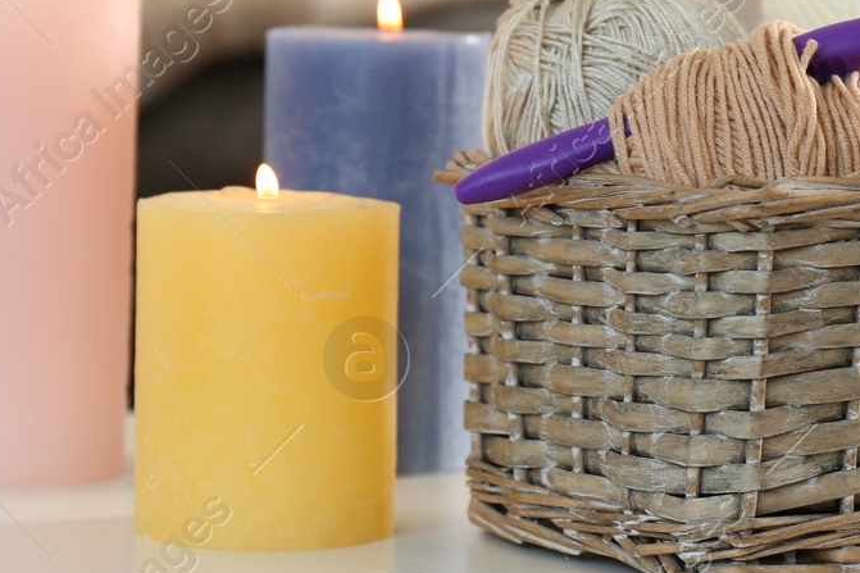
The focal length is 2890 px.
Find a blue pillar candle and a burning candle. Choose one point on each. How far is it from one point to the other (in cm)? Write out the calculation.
Blue pillar candle: at (392, 157), depth: about 87.5 cm
Burning candle: at (28, 219), depth: about 87.0 cm
Offset in the image plane: about 11.1 cm
Depth offset = 87.5 - 87.0 = 0.5 cm
Total distance = sqrt(offset in the image plane^2 + depth offset^2) = sqrt(11.1^2 + 0.5^2) = 11.1 cm
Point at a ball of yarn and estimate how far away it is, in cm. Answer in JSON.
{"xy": [786, 121], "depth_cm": 73.6}
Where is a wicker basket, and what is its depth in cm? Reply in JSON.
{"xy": [859, 369], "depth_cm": 73.9}
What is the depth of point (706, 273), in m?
0.73
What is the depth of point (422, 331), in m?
0.87
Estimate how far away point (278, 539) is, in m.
0.79
